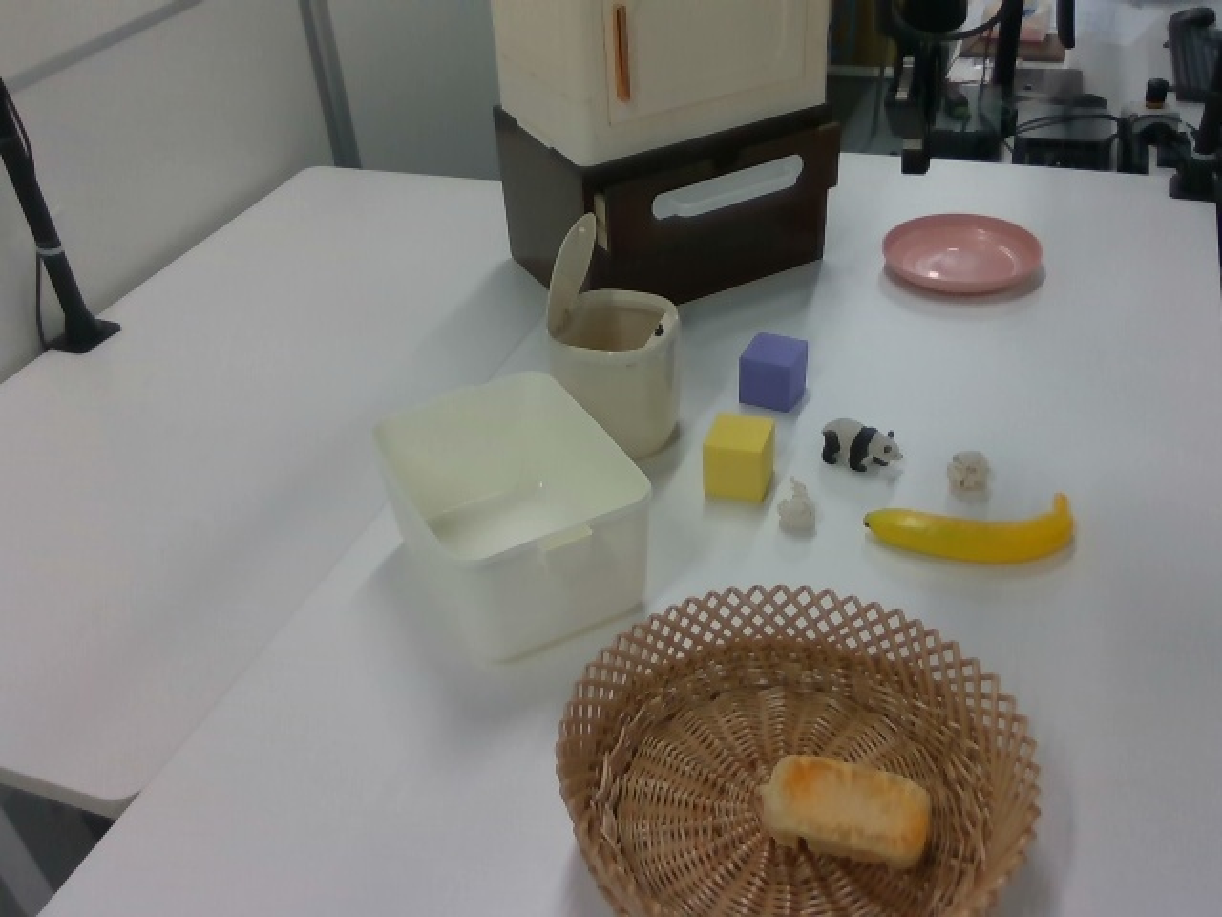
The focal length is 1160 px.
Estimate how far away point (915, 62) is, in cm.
93.1
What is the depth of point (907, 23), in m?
0.918
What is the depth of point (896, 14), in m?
0.919
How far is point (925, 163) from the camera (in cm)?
101.4
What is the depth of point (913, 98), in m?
0.929
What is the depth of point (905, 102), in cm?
93.2
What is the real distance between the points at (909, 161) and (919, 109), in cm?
7.3
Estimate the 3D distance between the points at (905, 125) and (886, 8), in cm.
9.8
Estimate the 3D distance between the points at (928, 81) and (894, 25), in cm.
5.9
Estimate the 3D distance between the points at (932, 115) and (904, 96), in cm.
7.6
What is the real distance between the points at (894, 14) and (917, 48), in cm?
3.3
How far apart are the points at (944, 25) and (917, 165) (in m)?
0.127
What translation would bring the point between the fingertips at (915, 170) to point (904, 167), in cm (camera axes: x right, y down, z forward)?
-1.1, -0.2, -0.5
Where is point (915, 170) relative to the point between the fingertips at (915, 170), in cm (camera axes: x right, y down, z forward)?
-0.3, 0.3, -1.2
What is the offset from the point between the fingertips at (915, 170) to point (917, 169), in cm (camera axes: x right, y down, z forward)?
-0.2, 0.2, -1.5
